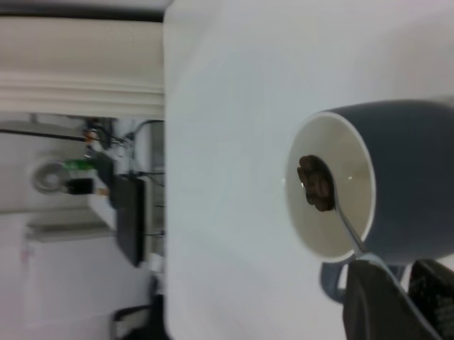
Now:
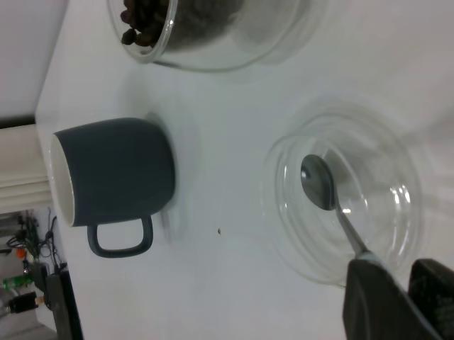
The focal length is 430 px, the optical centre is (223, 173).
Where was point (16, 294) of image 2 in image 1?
[74, 176]
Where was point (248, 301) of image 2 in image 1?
out of view
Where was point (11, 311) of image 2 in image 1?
[67, 191]
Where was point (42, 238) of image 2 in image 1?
[119, 135]
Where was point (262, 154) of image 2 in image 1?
out of view
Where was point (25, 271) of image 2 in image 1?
[87, 156]
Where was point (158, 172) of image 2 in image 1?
out of view
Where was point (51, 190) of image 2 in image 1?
[164, 106]
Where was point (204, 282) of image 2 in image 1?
out of view
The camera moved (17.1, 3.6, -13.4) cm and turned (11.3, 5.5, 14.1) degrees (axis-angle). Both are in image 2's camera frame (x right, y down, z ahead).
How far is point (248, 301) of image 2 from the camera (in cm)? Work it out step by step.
Same point in image 1: out of view, so can't triangulate
Depth by eye: about 31.3 cm
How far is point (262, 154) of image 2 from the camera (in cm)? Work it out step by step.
Same point in image 1: out of view, so can't triangulate
Depth by eye: about 26.9 cm
